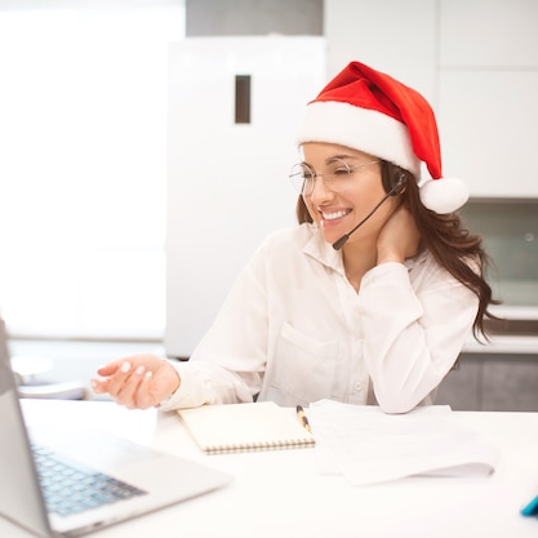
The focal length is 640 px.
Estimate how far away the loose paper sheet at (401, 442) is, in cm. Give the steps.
Edge pixels: (315, 441), (497, 450)
True span ≈ 26.4 cm
Span in the image = √((497 − 315)² + (450 − 441)²) = 182 px
Depth = focal length × true span / span in the image = 640 × 26.4 / 182 = 92.8 cm
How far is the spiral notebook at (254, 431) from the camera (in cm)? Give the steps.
Edge pixels: (187, 431), (306, 423)
True span ≈ 18.7 cm
Span in the image = √((306 − 187)² + (431 − 423)²) = 119 px
Depth = focal length × true span / span in the image = 640 × 18.7 / 119 = 100.6 cm
